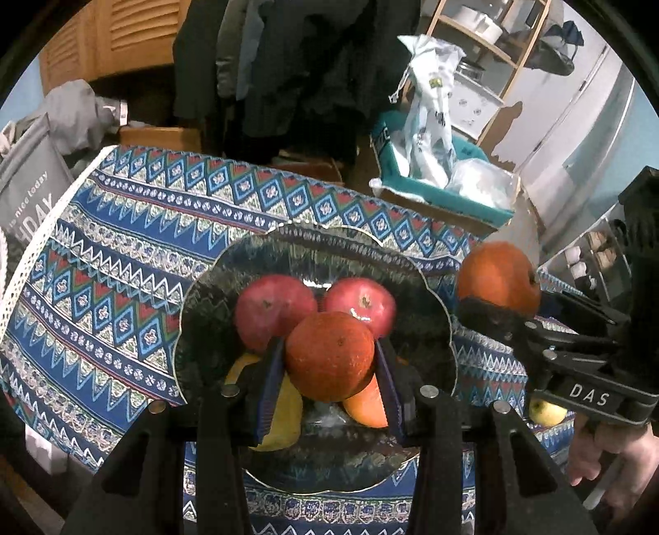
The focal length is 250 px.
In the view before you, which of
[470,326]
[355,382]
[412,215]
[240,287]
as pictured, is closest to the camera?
[355,382]

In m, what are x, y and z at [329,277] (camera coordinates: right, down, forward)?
(0.002, 0.000, 0.280)

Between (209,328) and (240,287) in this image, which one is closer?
(209,328)

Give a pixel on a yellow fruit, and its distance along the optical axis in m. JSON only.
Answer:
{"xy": [284, 408], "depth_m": 0.161}

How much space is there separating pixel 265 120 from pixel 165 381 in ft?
1.462

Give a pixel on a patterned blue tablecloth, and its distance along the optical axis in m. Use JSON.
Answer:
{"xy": [123, 264], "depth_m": 0.219}

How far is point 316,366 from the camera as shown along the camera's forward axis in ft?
0.327

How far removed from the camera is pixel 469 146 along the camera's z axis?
0.584 metres

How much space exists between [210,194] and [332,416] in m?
0.282

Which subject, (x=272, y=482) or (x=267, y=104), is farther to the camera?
(x=267, y=104)

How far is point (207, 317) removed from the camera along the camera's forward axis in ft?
0.744

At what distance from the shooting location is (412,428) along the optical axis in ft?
0.204

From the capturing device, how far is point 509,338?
99 mm

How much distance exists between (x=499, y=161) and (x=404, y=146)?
4.982 ft

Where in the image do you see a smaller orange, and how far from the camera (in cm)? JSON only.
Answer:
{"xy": [330, 356], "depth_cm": 10.0}

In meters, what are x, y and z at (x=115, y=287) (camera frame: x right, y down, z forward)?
(-0.233, 0.011, 0.206)

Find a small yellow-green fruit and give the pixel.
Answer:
(546,414)

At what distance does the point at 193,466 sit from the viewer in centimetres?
14.9

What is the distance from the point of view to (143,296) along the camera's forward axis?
216 millimetres

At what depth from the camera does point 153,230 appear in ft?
0.804

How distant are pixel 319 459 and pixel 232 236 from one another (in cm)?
24.8

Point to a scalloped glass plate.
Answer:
(214,296)
